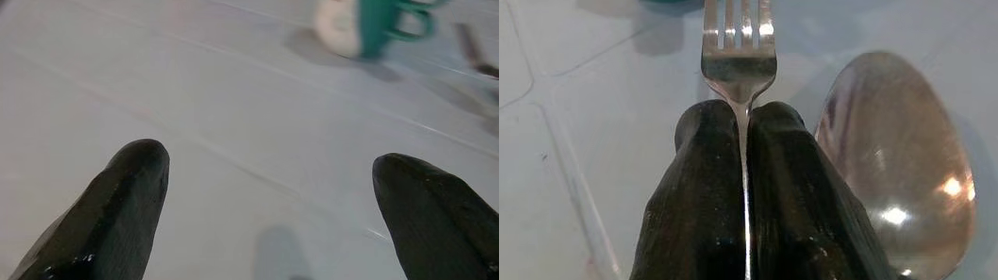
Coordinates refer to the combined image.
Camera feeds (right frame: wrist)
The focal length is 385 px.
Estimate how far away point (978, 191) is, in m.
0.105
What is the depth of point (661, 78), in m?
0.155
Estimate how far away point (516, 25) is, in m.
0.202
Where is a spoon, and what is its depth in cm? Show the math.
Location: (894, 156)
Edges: (847, 65), (960, 263)
Size in the image = √((960 − 847)² + (263 − 65)²) = 228 px
Real size ≈ 6.1 cm
Depth = focal length × real size ÷ size in the image = 385 × 6.1 ÷ 228 = 10.3 cm
